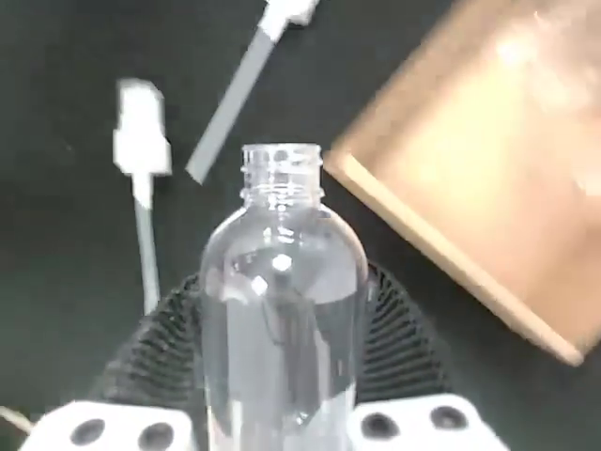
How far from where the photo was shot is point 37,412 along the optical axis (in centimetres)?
23.2

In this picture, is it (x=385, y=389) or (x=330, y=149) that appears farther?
(x=330, y=149)

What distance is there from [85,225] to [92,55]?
84 mm

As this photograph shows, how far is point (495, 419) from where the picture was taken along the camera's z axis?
0.889 ft

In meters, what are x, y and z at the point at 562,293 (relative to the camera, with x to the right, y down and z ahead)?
(0.149, 0.041, 0.237)

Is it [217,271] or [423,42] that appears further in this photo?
[423,42]

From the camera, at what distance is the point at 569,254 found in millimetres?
250

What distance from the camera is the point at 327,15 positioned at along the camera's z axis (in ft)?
0.733

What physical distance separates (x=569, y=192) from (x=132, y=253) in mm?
255

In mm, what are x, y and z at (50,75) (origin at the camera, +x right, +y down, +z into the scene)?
(-120, -71, 210)

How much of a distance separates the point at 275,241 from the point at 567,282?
0.697 ft

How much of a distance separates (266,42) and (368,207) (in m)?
0.103

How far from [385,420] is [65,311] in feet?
0.664

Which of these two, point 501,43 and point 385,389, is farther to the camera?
point 501,43

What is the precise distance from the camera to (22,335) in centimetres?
22.5

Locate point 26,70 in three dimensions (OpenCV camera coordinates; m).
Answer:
(-0.131, -0.072, 0.208)

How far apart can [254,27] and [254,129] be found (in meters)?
0.051

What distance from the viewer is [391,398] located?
0.275ft

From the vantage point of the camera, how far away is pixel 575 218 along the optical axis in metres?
0.259

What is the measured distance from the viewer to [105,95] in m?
0.214

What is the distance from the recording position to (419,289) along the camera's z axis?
251mm
